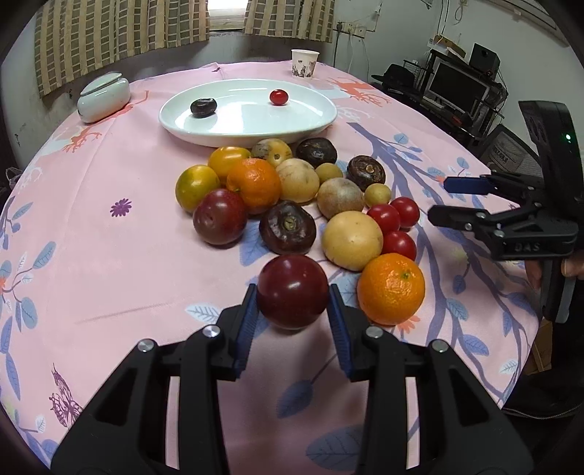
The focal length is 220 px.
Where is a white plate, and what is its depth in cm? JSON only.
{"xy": [246, 117], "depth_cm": 29.4}
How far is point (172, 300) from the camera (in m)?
0.128
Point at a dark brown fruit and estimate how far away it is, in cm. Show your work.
Location: (287, 228)
Edges: (259, 227), (315, 226)
Apparent size = sqrt((315 - 259)^2 + (227 - 226)^2) = 56 px
Actual size: about 4.1 cm
Depth = focal length * actual size / apparent size = 220 * 4.1 / 56 = 16.1 cm
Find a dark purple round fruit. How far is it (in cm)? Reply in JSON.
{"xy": [292, 284], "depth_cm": 10.1}
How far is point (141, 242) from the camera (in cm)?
15.2
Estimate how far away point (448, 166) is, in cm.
30.4
